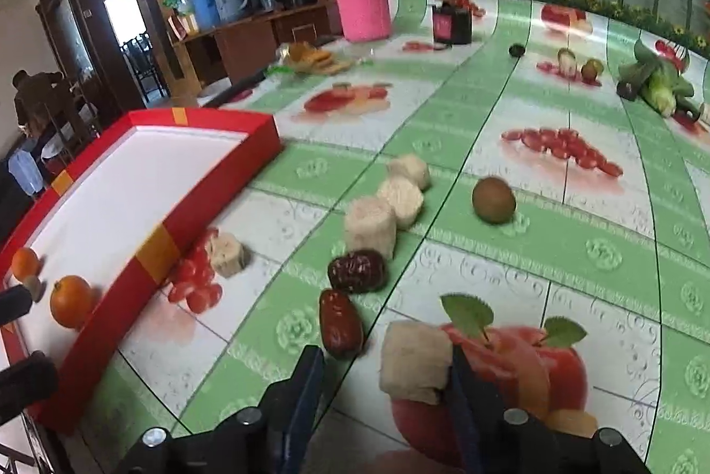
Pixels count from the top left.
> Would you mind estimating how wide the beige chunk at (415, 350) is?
0.023 m
